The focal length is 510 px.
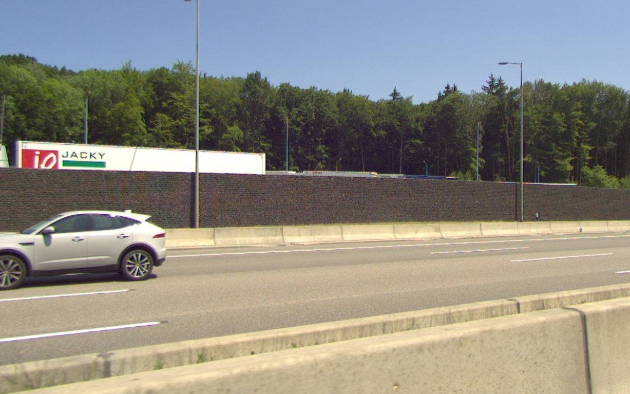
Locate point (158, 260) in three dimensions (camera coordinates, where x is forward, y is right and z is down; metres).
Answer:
(12.33, -3.82, 1.48)

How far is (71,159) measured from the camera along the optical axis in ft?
86.9

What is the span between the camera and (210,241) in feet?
42.4

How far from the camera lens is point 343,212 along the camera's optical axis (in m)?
31.5

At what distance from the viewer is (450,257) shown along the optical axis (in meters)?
16.5

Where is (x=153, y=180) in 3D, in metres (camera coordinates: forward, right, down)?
(25.64, -8.19, -0.81)

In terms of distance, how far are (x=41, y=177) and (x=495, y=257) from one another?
64.9ft

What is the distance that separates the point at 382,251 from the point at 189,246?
8195mm

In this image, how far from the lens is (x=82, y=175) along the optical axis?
24.0 meters

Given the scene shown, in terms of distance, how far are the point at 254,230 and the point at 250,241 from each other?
0.89 metres

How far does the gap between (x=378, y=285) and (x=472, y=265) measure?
183 inches

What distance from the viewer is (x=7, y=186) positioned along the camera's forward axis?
22445 millimetres

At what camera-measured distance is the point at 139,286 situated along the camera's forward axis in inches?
422

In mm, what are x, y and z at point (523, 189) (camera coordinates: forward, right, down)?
(40327, 16637, -608)

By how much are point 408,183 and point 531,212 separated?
13.1m

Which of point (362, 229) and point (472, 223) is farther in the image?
point (472, 223)

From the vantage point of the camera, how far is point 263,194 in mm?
28737

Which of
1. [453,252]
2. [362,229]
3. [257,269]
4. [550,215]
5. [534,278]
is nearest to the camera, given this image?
[534,278]

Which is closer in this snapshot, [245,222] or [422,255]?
[422,255]

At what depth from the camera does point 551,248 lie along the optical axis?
64.6 feet

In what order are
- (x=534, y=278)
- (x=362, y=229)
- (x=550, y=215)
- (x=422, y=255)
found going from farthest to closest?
(x=550, y=215) → (x=362, y=229) → (x=422, y=255) → (x=534, y=278)

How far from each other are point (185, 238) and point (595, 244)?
1766 centimetres

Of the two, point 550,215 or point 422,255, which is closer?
point 422,255
